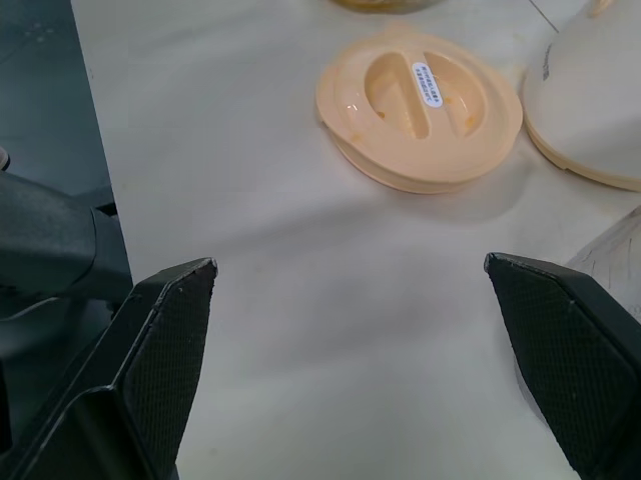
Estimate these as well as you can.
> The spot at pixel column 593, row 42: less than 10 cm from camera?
No
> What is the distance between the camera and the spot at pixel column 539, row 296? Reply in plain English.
Somewhere near 7.8 cm.
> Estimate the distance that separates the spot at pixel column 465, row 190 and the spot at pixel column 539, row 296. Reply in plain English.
Best guess: 18.5 cm.
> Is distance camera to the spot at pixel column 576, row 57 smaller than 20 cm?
No
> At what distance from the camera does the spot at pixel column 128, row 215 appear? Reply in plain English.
About 22.0 cm.
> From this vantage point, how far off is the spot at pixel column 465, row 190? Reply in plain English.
25.1 cm from the camera.
